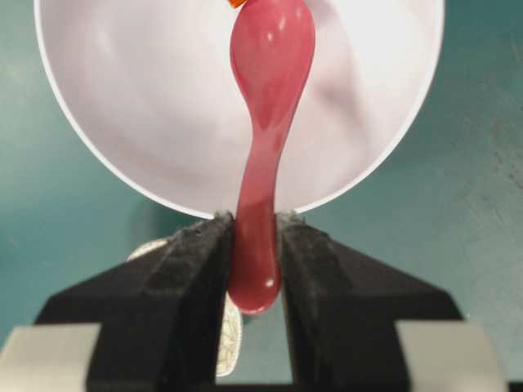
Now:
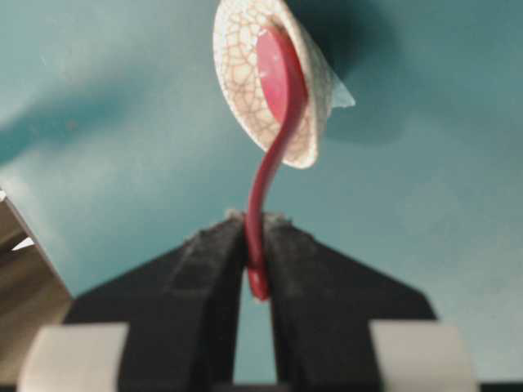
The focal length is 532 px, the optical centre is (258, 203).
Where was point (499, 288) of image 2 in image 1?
out of view
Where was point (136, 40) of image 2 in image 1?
[48, 222]
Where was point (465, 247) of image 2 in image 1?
out of view
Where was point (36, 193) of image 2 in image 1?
out of view
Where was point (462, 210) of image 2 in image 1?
out of view
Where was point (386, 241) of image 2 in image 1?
out of view
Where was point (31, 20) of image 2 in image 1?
out of view
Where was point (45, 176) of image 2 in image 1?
out of view
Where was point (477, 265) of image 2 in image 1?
out of view
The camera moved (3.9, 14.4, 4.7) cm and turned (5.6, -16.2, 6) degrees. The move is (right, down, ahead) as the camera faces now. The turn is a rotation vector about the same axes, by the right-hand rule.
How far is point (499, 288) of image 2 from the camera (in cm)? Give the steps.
In image 1: out of view, so can't triangulate
Estimated depth ~ 24.7 cm
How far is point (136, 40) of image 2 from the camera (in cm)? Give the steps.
In image 1: (48, 222)
Lens distortion: small
Without the rotation = (48, 222) rotated by (-5.6, 16.2, -6) degrees = (212, 285)
Shift in y = 285 - 40 = 245 px
Pixels from centre = 285 - 203 = 82 px
Depth = (focal length * move down - pixels from centre * move ahead) / shift = (532 * 14.4 - 82 * 4.7) / 245 = (7660.8 - 385.4) / 245 = 7275.4 / 245 = 29.7 cm
